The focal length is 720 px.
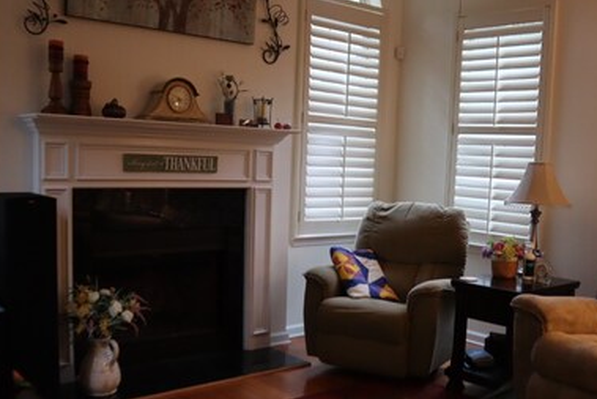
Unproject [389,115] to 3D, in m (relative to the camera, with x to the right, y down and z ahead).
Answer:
(0.69, -0.62, 5.33)

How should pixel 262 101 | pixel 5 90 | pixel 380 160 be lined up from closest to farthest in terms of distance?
pixel 5 90
pixel 262 101
pixel 380 160

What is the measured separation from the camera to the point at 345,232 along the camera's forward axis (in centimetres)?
512

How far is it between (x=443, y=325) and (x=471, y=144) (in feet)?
4.73

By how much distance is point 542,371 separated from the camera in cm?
317

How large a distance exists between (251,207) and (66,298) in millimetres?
1195

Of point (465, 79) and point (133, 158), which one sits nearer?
point (133, 158)

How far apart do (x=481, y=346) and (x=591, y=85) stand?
181 centimetres

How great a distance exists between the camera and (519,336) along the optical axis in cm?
337

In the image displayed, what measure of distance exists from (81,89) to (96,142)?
278mm

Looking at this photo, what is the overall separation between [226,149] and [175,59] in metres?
0.57

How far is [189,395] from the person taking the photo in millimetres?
3757

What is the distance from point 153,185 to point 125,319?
77 cm

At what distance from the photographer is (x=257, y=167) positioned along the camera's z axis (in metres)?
4.41

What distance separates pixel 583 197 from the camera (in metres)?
4.21

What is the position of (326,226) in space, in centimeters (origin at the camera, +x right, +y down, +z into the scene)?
(20, 19, 502)

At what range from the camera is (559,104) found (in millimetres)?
4349

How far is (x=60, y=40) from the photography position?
148 inches

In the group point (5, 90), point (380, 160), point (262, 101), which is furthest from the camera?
point (380, 160)

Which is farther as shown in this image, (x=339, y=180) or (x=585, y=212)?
(x=339, y=180)

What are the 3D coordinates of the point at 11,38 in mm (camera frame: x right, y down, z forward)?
(-1372, -771, 3641)

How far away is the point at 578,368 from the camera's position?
3.00 metres

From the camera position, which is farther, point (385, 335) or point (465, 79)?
point (465, 79)
